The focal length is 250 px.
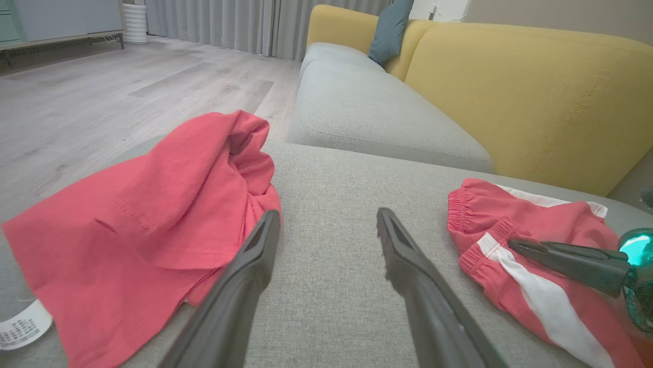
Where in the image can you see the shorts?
[510,220]

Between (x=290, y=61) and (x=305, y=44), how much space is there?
29.8 centimetres

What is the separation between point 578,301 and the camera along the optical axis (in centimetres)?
18.7

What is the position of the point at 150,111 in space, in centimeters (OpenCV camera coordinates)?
(-91.3, -43.2, 125.9)

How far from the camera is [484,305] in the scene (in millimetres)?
213

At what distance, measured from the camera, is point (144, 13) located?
8.029ft

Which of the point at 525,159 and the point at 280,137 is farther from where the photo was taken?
the point at 280,137

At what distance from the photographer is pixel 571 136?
55.6 centimetres

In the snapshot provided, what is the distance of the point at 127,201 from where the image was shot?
14.7cm

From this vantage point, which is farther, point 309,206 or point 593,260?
point 309,206

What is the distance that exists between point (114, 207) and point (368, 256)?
0.633ft

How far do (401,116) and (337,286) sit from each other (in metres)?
0.612

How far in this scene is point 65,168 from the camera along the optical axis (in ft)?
2.623

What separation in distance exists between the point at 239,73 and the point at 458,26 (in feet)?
6.032

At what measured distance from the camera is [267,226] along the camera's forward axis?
91 millimetres

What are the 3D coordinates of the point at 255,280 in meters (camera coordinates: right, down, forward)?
(-0.022, 0.026, 0.077)

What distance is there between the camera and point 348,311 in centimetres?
18.9
